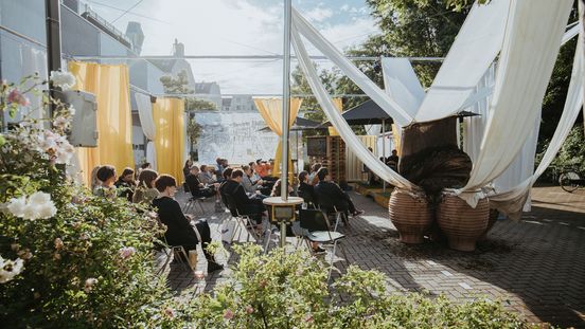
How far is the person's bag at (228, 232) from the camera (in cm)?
549.2
